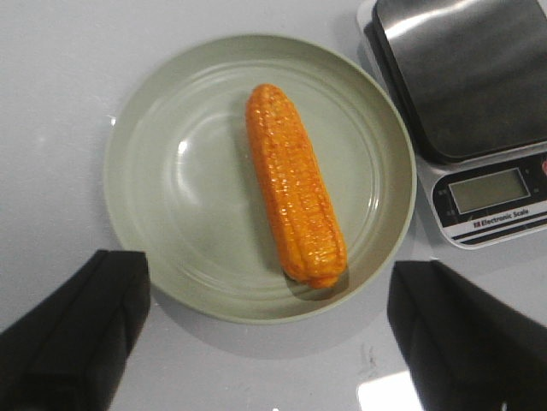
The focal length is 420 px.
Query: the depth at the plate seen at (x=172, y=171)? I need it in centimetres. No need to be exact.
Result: approx. 28 centimeters
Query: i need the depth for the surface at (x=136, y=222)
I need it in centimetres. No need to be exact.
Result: approx. 26 centimeters
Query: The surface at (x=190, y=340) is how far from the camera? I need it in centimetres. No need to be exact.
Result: approx. 26 centimeters
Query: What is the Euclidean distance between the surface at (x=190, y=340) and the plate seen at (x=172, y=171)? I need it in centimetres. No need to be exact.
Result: approx. 11 centimeters
